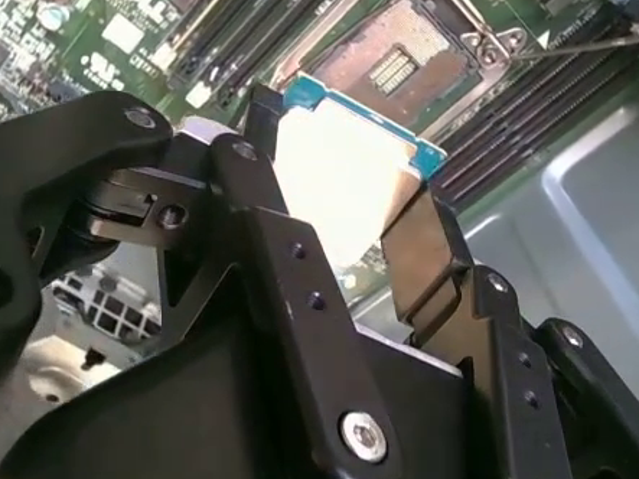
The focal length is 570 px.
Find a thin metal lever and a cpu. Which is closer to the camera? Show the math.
Thin metal lever: pixel (615, 42), depth ≈ 20.4 cm
Cpu: pixel (345, 173), depth ≈ 15.0 cm
Comparison: 15.0 < 20.4
Closer to the camera: cpu
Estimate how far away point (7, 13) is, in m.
0.235
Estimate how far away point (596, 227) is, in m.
0.241
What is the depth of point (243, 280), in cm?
8.5
